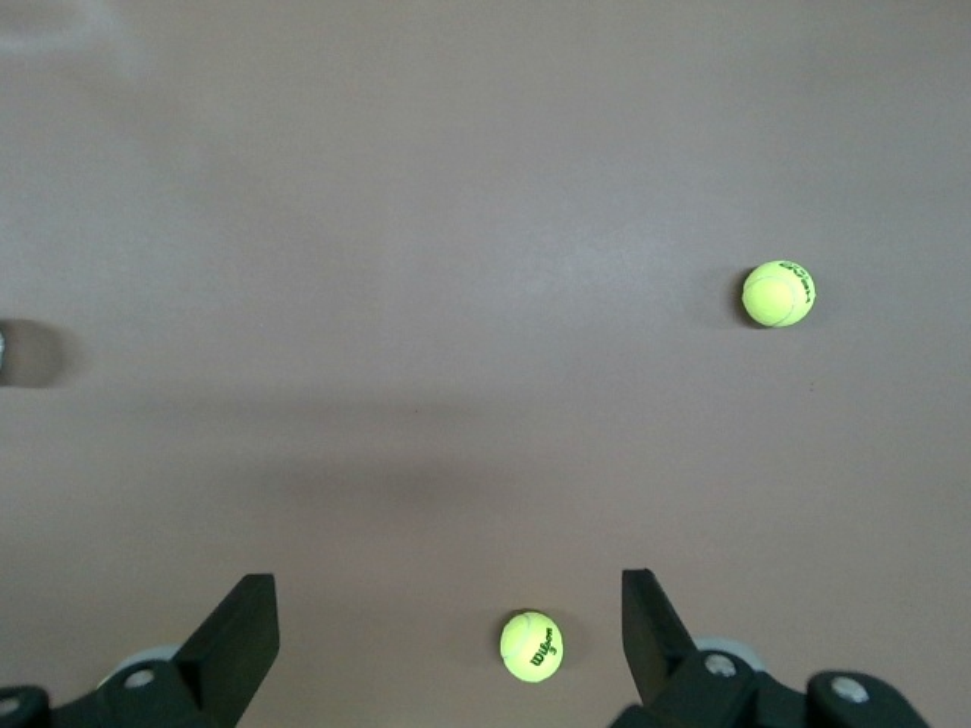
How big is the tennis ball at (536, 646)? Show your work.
Real size: about 6.8 cm
Opposite edges: (499, 646), (563, 646)
Size in pixels = 563 - 499 = 64 px
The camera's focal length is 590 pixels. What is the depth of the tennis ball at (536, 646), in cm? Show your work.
Distance = focal length * real size / size in pixels = 590 * 6.8 / 64 = 62.7 cm
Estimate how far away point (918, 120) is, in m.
0.603
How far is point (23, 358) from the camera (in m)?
0.657
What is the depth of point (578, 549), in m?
0.657
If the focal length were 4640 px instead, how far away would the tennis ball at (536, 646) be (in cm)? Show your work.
Distance = focal length * real size / size in pixels = 4640 * 6.8 / 64 = 493.0 cm
